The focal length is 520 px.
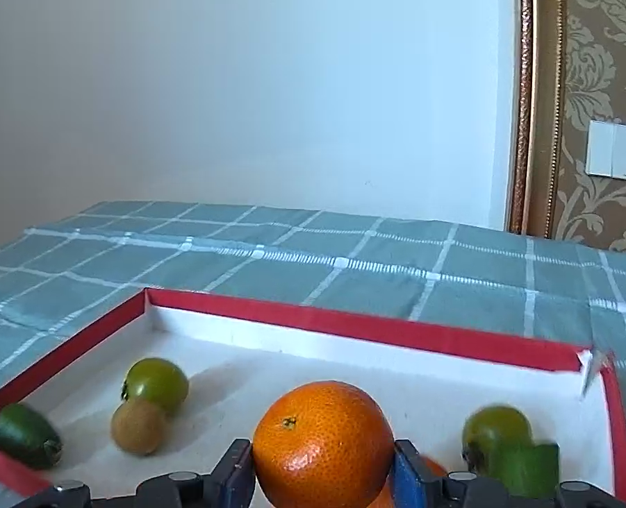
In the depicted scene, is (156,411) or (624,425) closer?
(624,425)

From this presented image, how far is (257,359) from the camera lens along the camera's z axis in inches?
12.98

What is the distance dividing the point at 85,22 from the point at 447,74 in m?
0.657

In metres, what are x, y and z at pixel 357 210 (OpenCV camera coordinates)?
(0.077, -0.076, 0.901)

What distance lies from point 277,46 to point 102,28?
13.18 inches

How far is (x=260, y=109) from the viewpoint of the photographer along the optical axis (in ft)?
2.847

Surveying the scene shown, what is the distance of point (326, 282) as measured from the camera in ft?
1.503

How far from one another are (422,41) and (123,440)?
0.767 meters

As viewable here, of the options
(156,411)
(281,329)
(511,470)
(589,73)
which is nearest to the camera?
(511,470)

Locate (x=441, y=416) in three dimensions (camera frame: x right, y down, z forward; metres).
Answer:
(0.071, 0.088, 0.268)

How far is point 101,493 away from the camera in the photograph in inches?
8.45

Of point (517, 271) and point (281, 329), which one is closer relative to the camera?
point (281, 329)

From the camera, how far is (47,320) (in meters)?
0.400

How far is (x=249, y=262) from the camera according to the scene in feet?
1.671

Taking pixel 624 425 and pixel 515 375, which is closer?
pixel 624 425

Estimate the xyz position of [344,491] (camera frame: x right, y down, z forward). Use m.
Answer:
(0.008, 0.056, 0.114)

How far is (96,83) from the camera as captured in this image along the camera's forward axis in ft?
2.888

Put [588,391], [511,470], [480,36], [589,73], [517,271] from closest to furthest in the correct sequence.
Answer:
[511,470] < [588,391] < [517,271] < [589,73] < [480,36]

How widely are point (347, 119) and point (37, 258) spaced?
1.753ft

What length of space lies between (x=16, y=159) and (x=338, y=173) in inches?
25.94

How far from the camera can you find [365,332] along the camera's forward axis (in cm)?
31.8

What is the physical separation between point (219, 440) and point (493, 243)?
0.402m

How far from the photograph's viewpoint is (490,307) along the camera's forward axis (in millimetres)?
405
